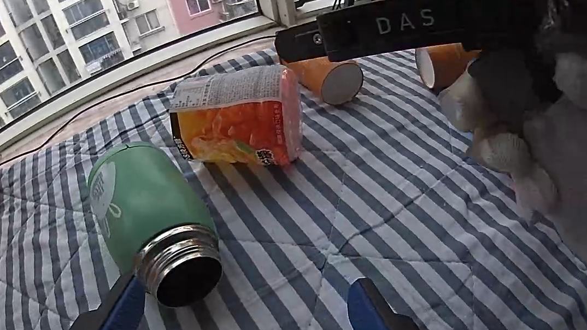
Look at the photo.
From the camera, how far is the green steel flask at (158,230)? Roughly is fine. 19 centimetres
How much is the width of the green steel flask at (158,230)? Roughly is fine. 7 centimetres
